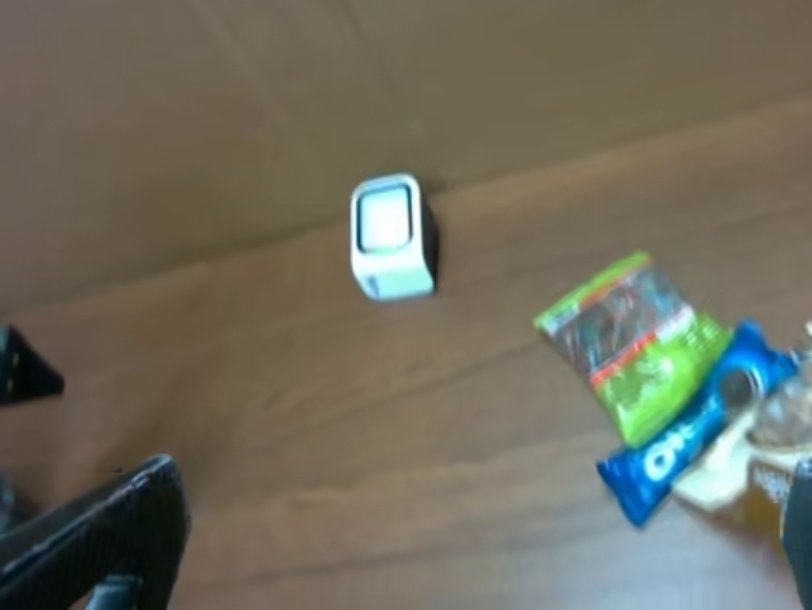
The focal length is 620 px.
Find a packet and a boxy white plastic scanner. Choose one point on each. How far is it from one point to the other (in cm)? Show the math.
Packet: at (626, 330), depth ~ 59.8 cm
Boxy white plastic scanner: at (393, 216), depth ~ 72.3 cm
Gap in the image plane ~ 27.0 cm
Depth gap = 72.3 - 59.8 = 12.5 cm
Straight-line distance = sqrt(gap in the image plane**2 + depth gap**2) = sqrt(27.0**2 + 12.5**2) = 29.8 cm
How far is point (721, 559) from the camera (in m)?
0.484
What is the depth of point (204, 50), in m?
0.664
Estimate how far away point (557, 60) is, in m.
0.692
